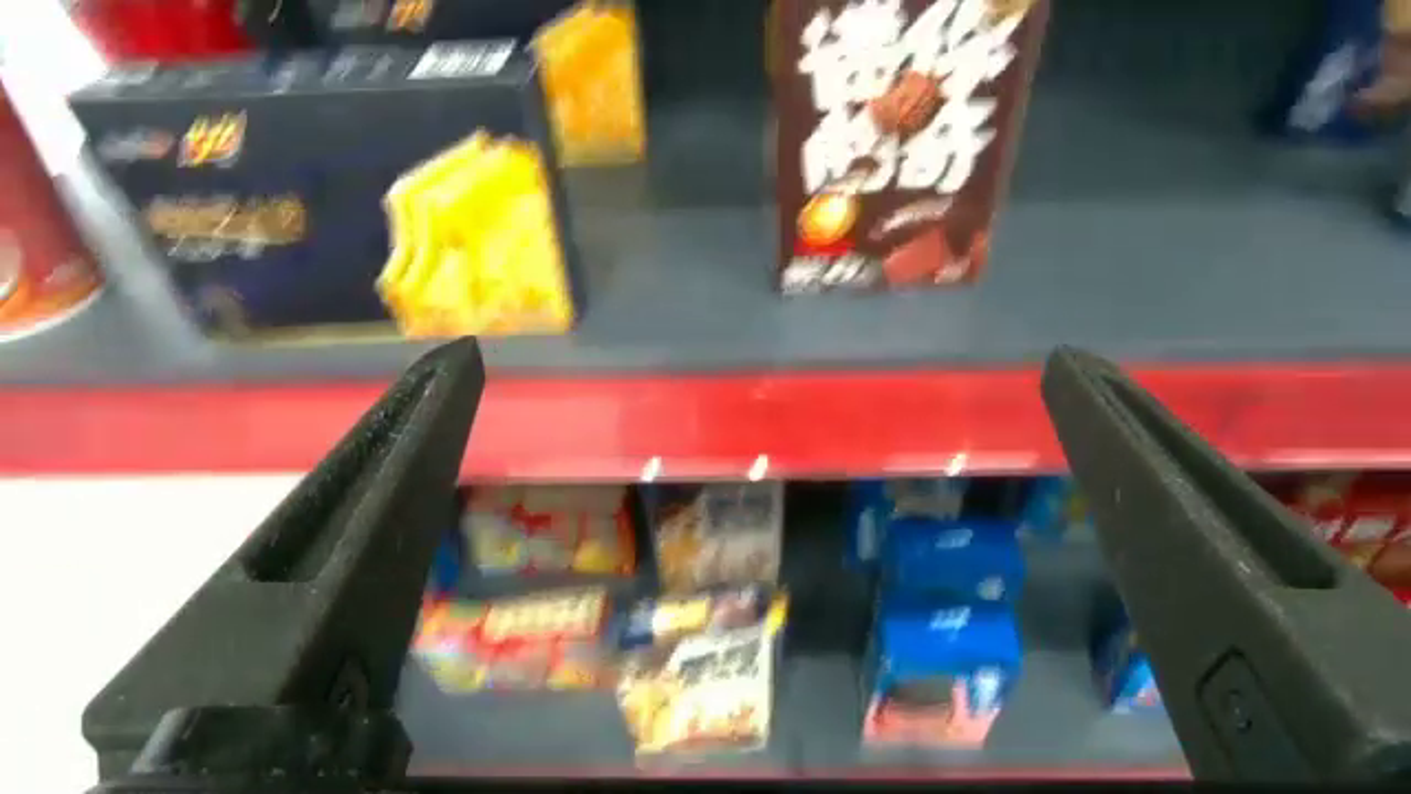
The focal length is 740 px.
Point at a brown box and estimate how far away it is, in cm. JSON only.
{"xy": [905, 73], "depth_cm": 25.6}
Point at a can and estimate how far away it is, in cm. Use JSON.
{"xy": [51, 276], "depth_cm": 30.3}
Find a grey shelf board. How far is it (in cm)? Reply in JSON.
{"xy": [1198, 243], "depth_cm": 34.8}
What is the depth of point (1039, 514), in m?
0.716
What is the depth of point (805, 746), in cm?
58.0
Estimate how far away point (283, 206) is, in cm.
26.6
